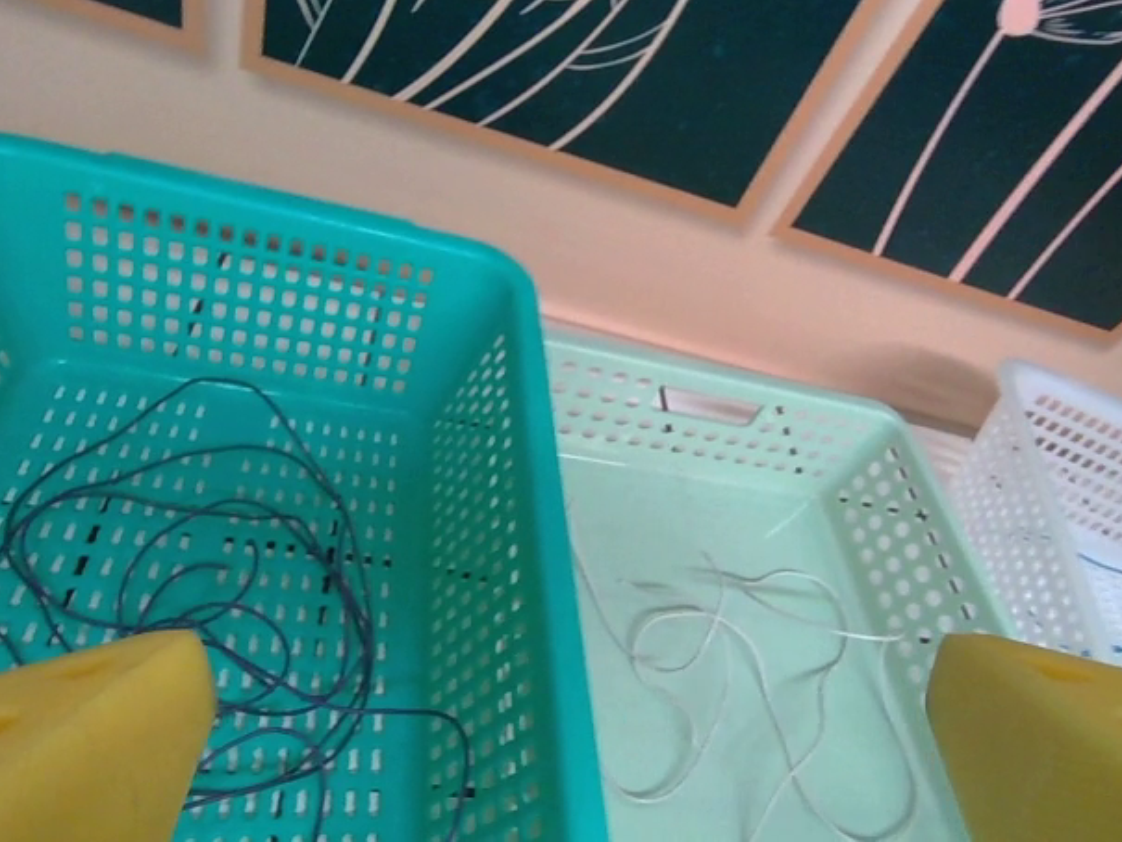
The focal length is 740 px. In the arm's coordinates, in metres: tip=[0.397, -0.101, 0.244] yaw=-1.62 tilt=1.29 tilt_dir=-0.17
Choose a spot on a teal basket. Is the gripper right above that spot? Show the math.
Teal basket: at (473, 434)
Going straight down, the gripper lands: below the image
Offset right in the image ≈ 0.018 m
Offset up in the image ≈ 0.197 m
Image right, in the arm's axes = (cos(yaw), sin(yaw)) = (cos(-1.62), sin(-1.62)) = (-0.049, -0.999)
Image up, in the arm's axes = (-sin(yaw), cos(yaw)) = (0.999, -0.049)
Move = offset right × image right + offset up × image up = 0.018 × (-0.049, -0.999) + 0.197 × (0.999, -0.049) = (0.196, -0.028) m
New position = tip + move = (0.397, -0.101) + (0.196, -0.028) = (0.593, -0.129) m
Distance to move = √(0.196² + (-0.028)²) = 0.198 m
Lined up (within 0.02 m)? 0.198 ≥ 0.02, so no
